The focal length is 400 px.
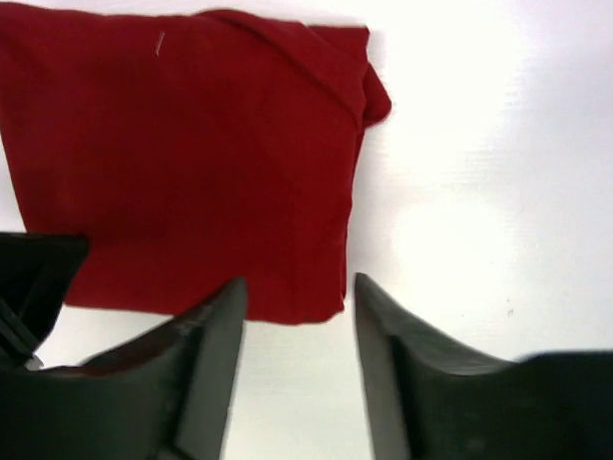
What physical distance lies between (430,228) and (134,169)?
0.206 metres

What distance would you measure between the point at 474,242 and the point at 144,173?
23.2 cm

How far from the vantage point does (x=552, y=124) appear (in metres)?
0.253

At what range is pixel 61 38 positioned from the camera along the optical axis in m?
0.247

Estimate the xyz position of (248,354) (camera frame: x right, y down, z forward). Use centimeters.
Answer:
(-1.5, 3.3, 10.5)

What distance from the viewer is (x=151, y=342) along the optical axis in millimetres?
88

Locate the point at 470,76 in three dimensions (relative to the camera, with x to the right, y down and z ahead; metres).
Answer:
(0.104, -0.098, 0.249)

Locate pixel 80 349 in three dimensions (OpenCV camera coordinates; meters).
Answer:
(-0.197, 0.104, 0.345)

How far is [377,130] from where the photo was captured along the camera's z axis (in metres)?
0.265

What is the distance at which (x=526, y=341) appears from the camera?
30.1 centimetres

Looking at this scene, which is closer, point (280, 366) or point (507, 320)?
point (507, 320)

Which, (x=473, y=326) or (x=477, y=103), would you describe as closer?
(x=477, y=103)

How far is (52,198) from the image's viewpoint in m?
0.267

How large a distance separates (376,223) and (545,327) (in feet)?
0.506

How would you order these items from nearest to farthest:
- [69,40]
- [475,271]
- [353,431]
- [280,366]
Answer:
[353,431] → [69,40] → [475,271] → [280,366]

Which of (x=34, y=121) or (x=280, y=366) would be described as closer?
(x=34, y=121)

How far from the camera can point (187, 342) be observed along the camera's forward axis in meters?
0.091

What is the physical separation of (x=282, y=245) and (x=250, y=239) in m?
0.022

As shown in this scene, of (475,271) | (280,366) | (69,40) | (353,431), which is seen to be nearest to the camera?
(353,431)

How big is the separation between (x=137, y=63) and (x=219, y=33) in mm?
56

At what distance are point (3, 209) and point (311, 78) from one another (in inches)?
10.34

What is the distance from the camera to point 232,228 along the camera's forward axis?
0.266 m

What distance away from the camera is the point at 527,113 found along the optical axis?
0.252m
